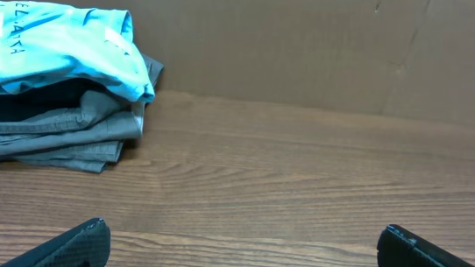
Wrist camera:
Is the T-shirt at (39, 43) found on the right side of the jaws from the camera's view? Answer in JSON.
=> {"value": false}
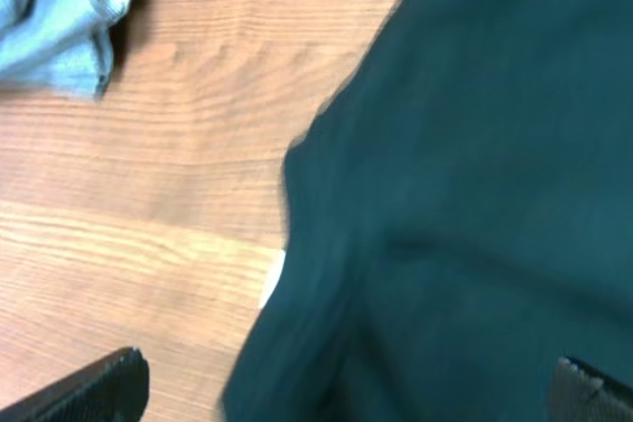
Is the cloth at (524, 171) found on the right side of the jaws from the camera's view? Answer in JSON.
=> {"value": true}
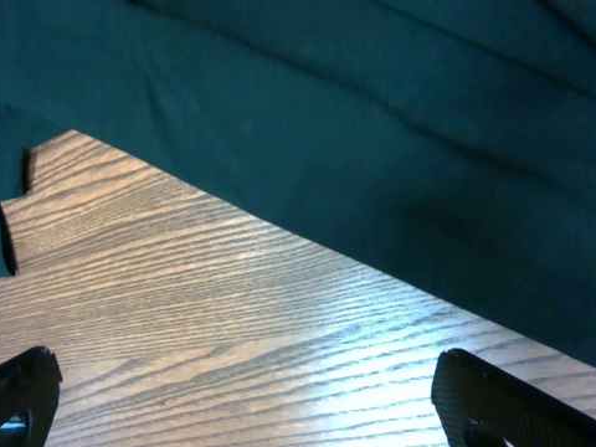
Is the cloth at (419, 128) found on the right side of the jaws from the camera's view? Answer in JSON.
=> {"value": true}
